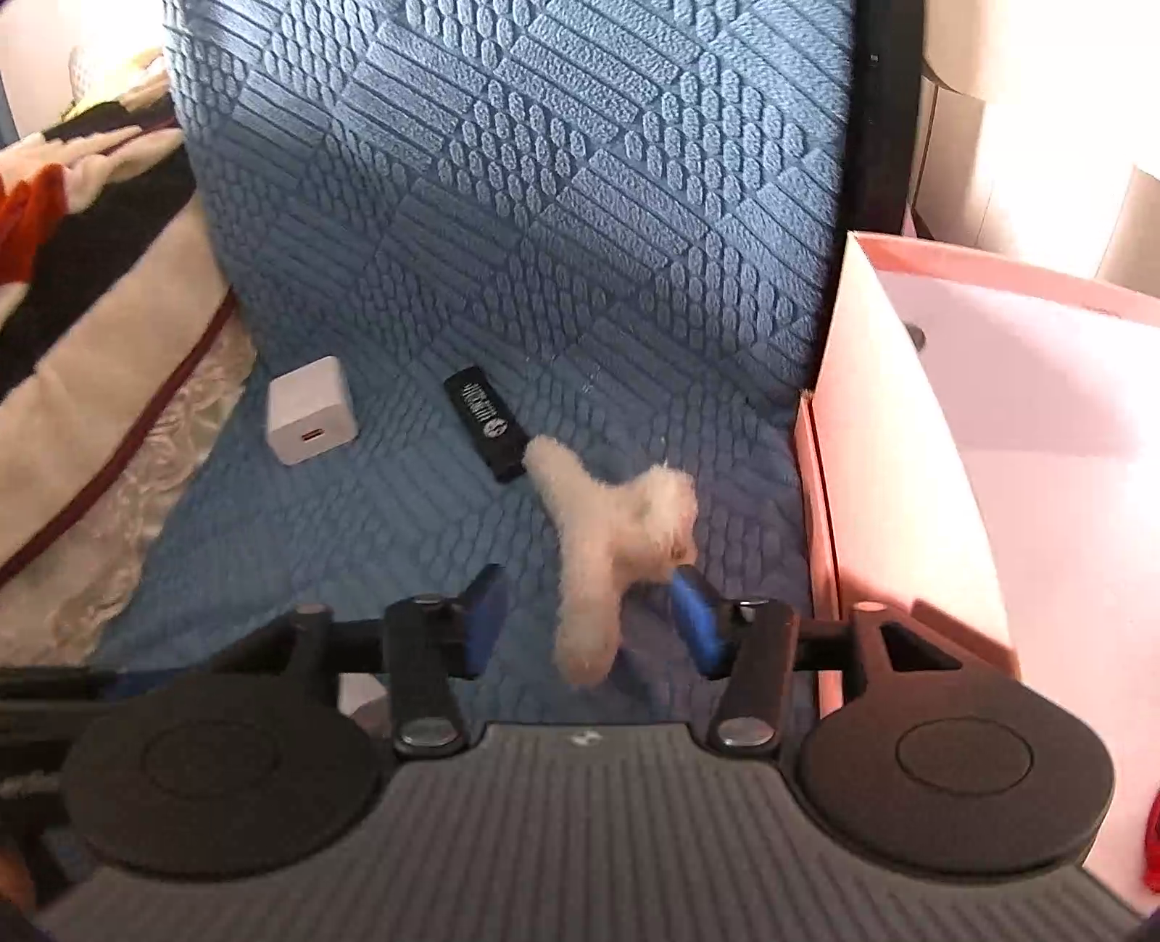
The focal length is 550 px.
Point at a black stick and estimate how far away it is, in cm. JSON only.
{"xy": [484, 424], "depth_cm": 24.7}
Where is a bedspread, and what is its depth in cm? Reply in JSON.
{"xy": [544, 217], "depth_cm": 21.3}
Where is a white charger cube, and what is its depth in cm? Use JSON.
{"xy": [312, 409], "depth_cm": 24.3}
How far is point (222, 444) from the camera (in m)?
0.262
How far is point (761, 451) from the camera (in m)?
0.231
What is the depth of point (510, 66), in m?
0.166
